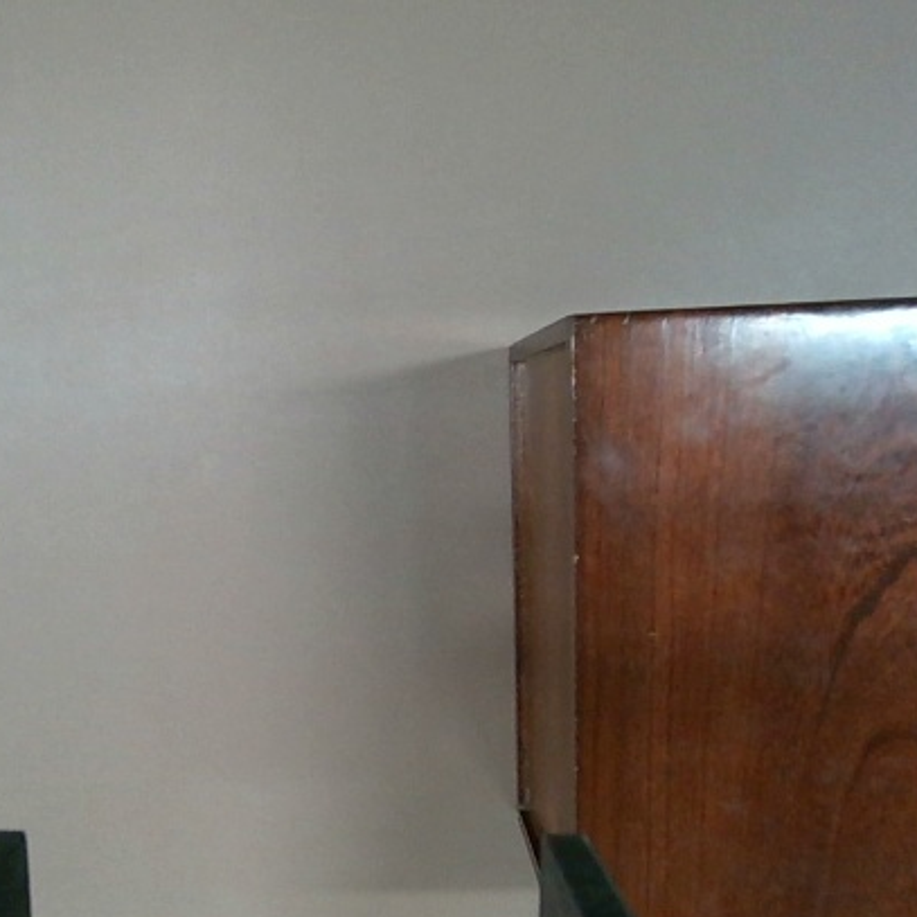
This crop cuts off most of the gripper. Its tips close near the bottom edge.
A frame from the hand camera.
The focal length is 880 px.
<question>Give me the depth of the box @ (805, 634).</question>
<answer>16.3 inches</answer>
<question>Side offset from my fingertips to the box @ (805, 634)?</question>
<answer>9.2 inches to the right</answer>
